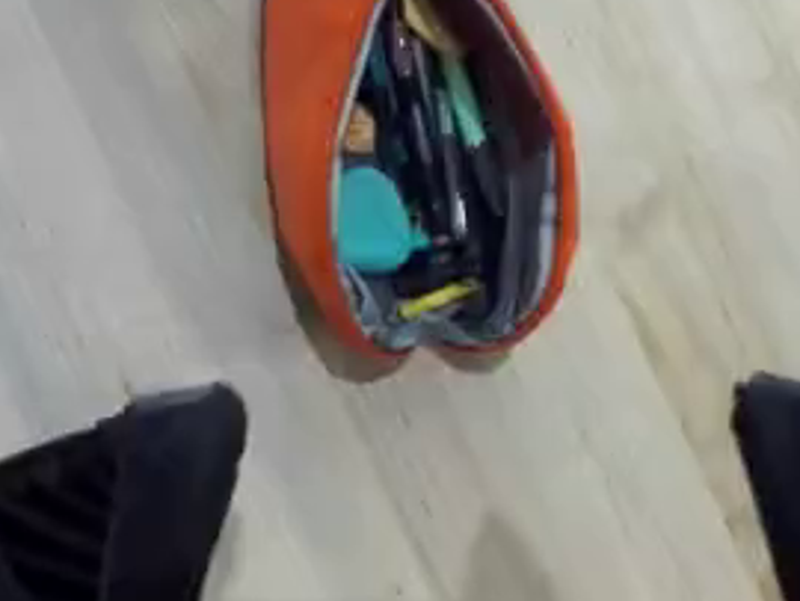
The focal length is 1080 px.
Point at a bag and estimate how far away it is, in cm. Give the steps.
Position in the image: (419, 137)
Edges: (264, 95), (542, 72)
Size in pixels = √((542 - 264)² + (95 - 72)²) = 279 px
Real size ≈ 10.6 cm
Depth = focal length × real size / size in pixels = 1080 × 10.6 / 279 = 41.0 cm
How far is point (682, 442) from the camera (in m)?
0.497
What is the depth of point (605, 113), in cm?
51.0
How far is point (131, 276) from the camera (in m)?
0.437
